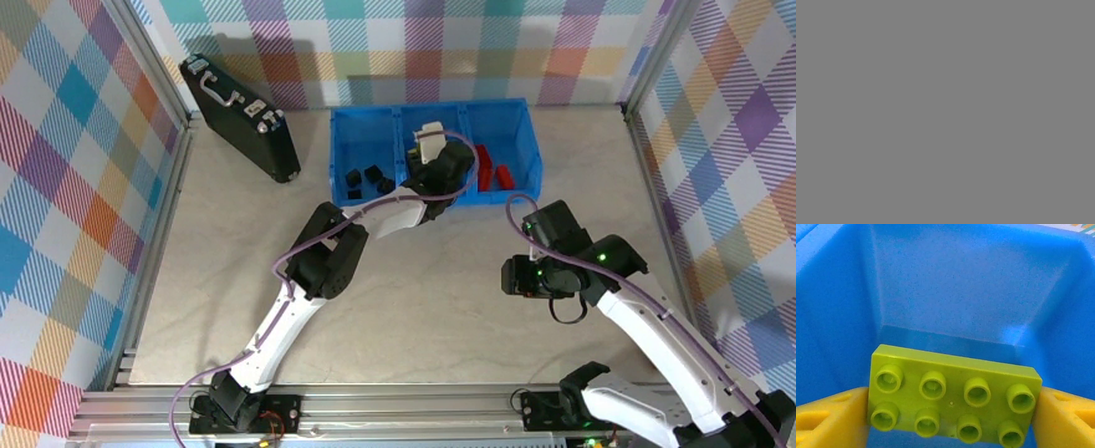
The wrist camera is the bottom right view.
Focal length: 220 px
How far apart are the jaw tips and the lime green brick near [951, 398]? Looks like 1.1 cm.
